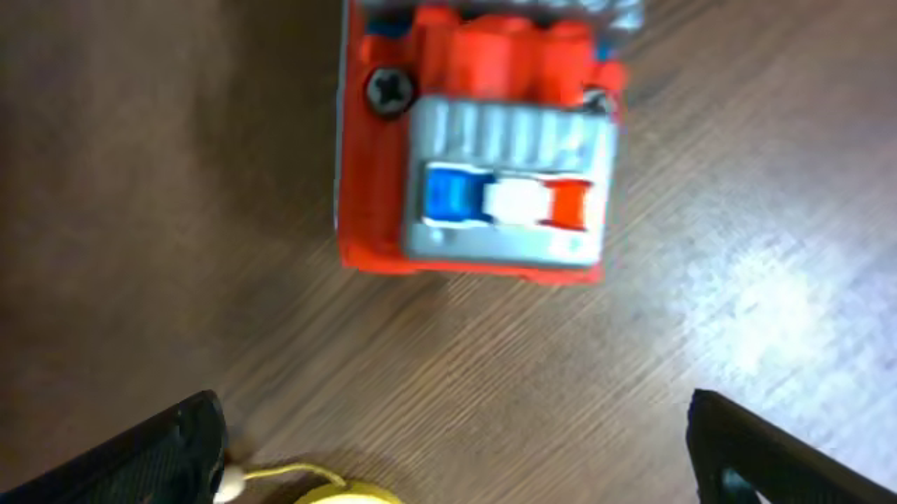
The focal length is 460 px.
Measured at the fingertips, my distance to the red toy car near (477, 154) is 6 centimetres.
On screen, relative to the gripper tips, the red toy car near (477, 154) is higher.
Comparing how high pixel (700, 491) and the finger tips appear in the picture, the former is lower.
